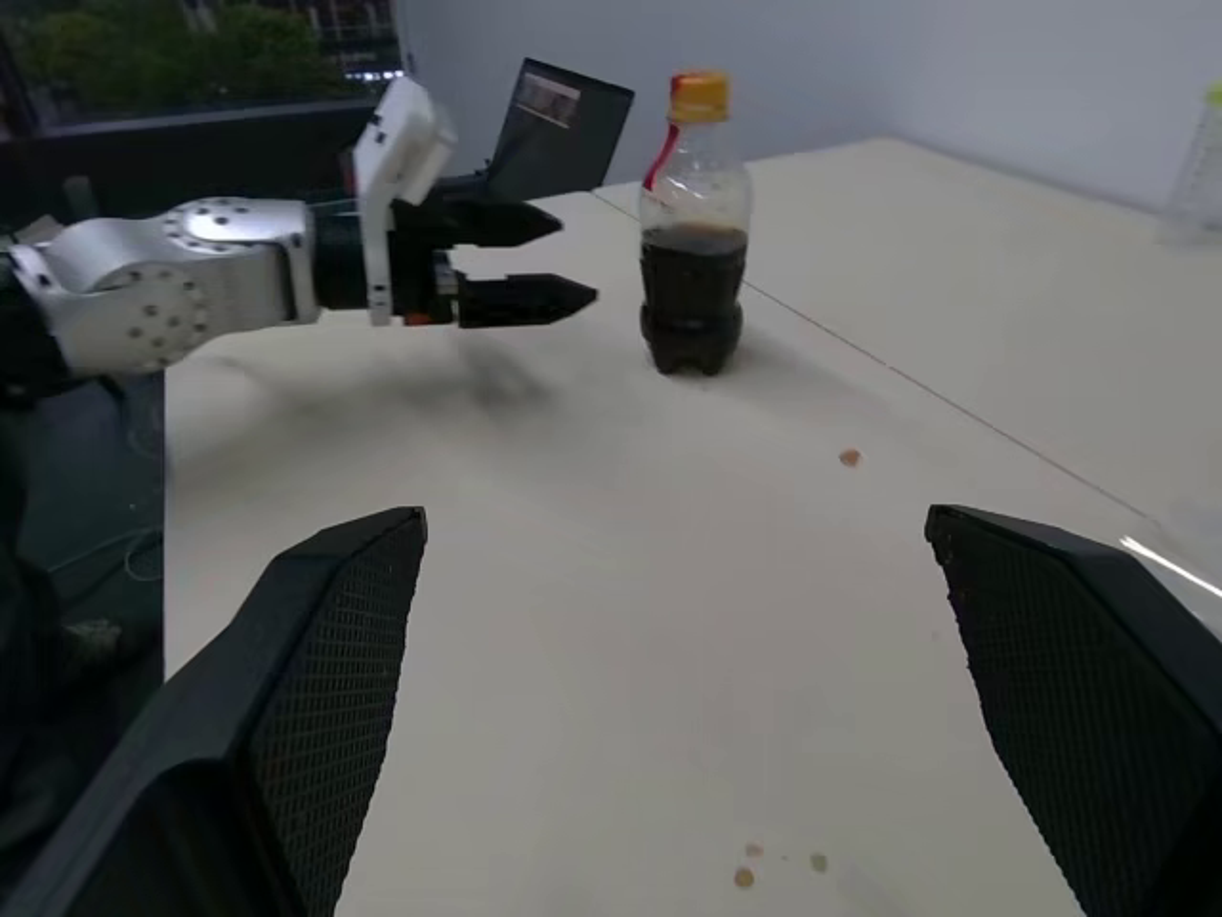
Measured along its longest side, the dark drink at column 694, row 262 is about 8.2 centimetres.
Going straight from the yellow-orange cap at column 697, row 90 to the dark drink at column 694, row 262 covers 8.5 centimetres.
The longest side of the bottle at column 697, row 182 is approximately 15.6 centimetres.
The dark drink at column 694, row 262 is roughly 5.0 centimetres across.
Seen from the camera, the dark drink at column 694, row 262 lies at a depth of 39.9 centimetres.
